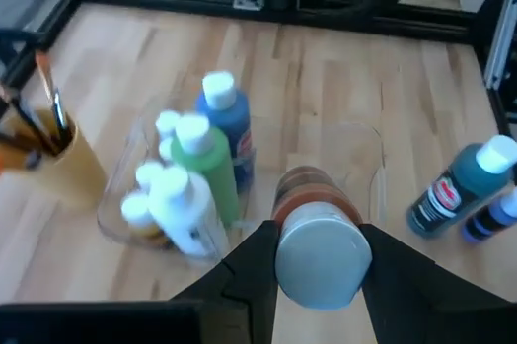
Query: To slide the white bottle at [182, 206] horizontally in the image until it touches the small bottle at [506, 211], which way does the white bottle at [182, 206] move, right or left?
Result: Right
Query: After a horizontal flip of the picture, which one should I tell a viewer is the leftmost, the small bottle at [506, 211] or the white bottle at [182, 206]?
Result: The small bottle
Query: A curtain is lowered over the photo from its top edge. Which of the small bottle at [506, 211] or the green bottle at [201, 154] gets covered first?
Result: The green bottle
